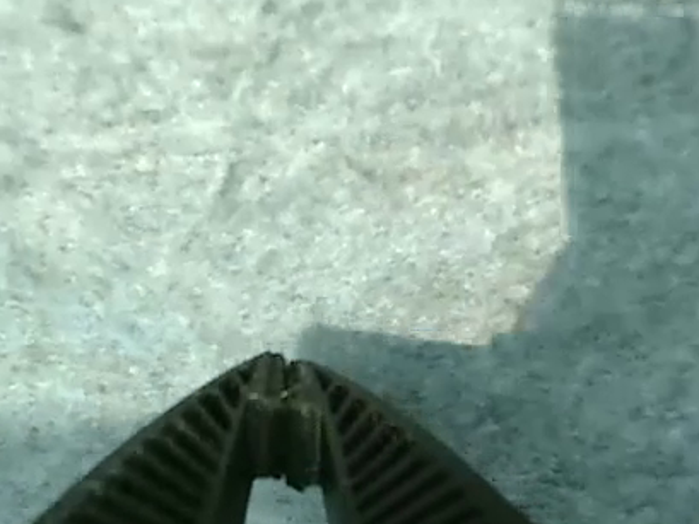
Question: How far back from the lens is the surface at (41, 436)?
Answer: 6.0 inches.

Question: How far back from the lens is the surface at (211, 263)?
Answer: 5.1 inches.

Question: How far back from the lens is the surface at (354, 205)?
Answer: 4.9 inches.

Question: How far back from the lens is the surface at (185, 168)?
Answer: 4.8 inches.

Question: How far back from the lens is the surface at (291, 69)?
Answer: 4.4 inches.

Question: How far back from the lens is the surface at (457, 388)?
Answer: 5.7 inches.

